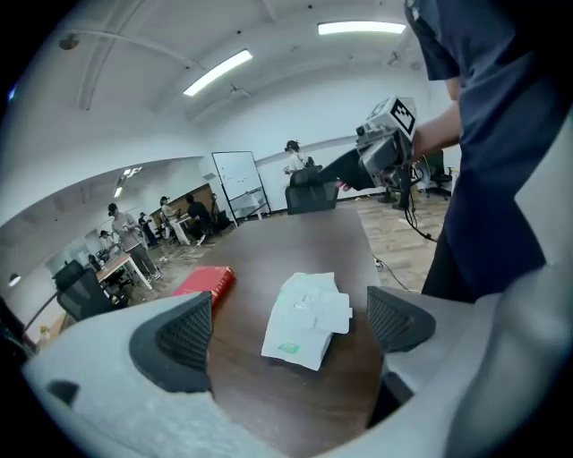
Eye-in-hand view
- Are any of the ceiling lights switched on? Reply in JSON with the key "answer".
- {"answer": "yes"}
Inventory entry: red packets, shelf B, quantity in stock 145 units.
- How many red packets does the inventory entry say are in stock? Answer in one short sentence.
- The entry lists 145 units in stock.
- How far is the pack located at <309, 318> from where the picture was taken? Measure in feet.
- 0.7 feet
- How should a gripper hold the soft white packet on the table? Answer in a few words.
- Gently, without squeezing it hard.
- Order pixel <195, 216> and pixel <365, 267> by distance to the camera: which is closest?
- Pixel <365, 267>
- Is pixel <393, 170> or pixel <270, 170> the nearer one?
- Pixel <393, 170>
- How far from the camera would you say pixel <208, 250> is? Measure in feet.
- 9.0 feet
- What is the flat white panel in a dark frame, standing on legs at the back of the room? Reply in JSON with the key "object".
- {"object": "whiteboard"}
